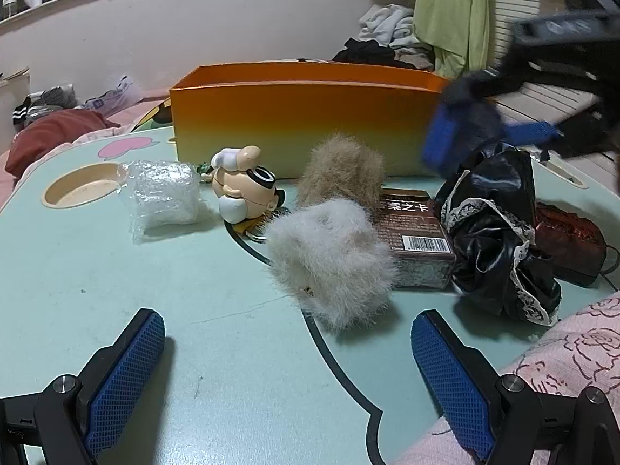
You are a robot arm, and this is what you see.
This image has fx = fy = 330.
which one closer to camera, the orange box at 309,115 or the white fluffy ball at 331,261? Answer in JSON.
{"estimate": "white fluffy ball"}
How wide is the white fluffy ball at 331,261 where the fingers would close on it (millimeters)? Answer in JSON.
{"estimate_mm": 43}
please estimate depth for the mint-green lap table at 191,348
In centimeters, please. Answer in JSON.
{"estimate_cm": 11.4}
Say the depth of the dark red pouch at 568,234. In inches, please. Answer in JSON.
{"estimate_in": 5.2}
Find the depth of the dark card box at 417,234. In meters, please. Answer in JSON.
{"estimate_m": 0.141}
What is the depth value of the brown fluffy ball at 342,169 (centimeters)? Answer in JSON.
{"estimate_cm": 14.3}
